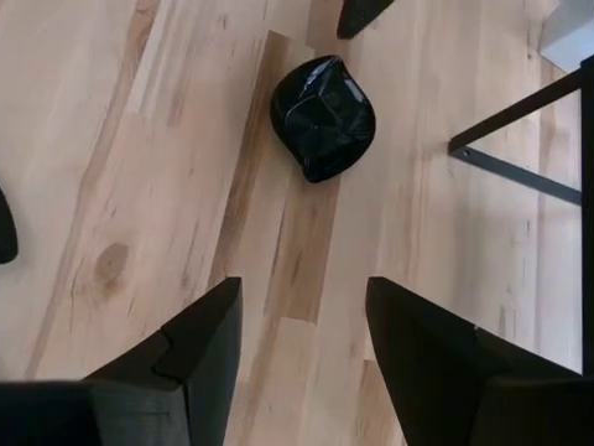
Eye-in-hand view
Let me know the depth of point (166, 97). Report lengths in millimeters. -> 294 millimeters
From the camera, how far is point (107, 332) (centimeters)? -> 25.0 centimeters
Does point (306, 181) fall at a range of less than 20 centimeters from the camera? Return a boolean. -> false
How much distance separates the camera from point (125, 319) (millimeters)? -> 255 millimeters
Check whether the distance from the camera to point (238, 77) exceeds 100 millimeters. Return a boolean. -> true
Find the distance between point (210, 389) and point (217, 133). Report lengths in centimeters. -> 25.8 centimeters
